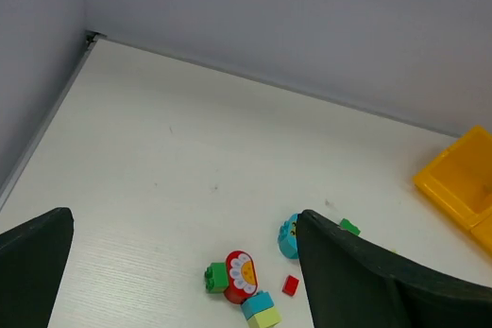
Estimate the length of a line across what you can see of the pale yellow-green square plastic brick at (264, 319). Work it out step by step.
Real size ≈ 4.2 cm
Edge pixels: (249, 327), (278, 312)
Size in the image = √((278 - 249)² + (327 - 312)²) = 33 px
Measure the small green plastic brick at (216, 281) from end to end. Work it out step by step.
Real size ≈ 3.6 cm
Edge pixels: (216, 263), (216, 292)
Size in the image = 292 - 263 = 29 px
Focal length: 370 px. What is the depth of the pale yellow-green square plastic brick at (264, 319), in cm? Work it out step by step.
Distance from the camera = focal length · real size / size in the image = 370 · 4.2 / 33 = 47.1 cm
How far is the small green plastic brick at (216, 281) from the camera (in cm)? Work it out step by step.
Distance from the camera = focal length · real size / size in the image = 370 · 3.6 / 29 = 45.9 cm
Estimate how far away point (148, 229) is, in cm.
52.7
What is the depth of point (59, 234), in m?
0.136
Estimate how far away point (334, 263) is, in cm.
10.7
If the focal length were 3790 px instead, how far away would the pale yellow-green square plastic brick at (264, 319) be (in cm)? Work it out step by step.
Distance from the camera = focal length · real size / size in the image = 3790 · 4.2 / 33 = 482.4 cm
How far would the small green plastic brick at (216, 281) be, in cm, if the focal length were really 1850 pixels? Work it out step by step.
Distance from the camera = focal length · real size / size in the image = 1850 · 3.6 / 29 = 229.7 cm
